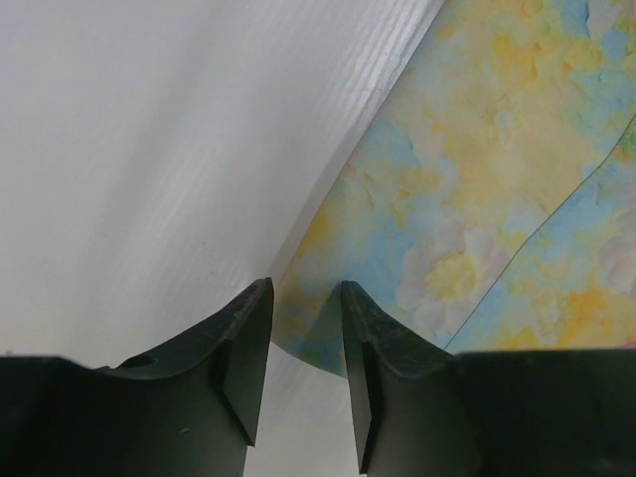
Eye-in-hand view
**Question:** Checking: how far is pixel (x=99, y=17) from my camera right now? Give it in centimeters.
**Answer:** 14.6 cm

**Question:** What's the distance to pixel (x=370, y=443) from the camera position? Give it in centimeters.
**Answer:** 8.3 cm

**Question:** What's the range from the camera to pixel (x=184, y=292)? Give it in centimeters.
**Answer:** 16.8 cm

